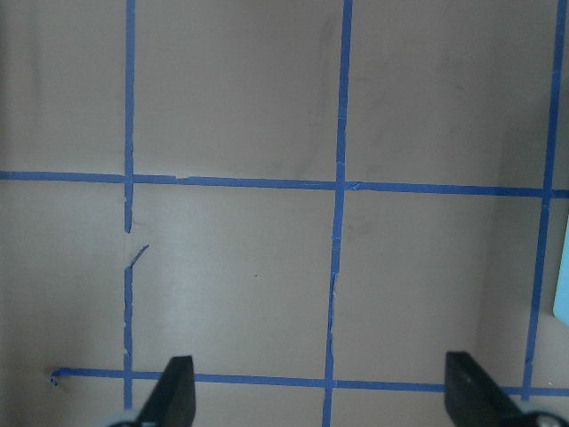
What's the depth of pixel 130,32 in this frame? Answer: 46.4 cm
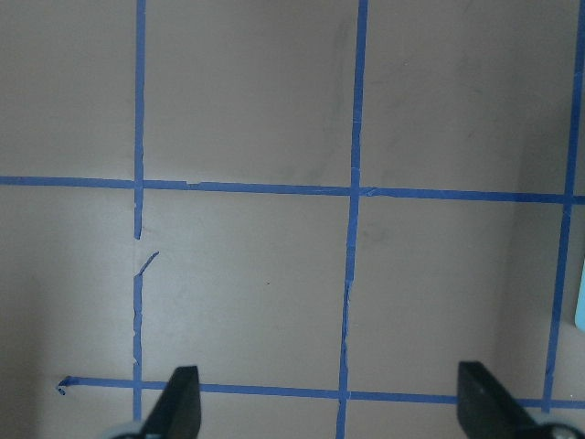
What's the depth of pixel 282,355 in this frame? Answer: 49.9 cm
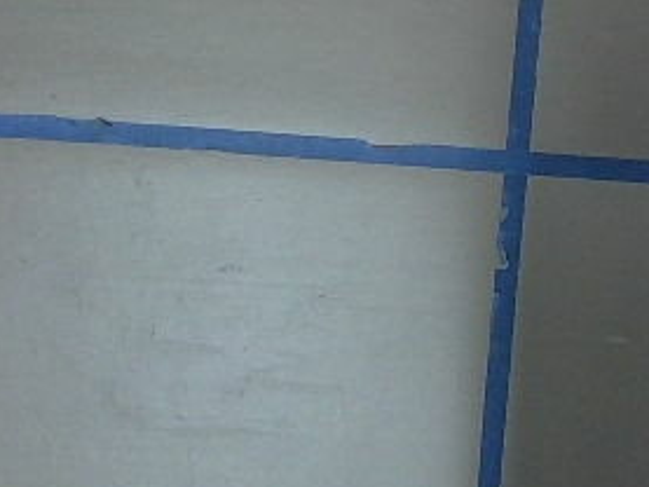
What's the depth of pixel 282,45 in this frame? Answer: 45.5 cm
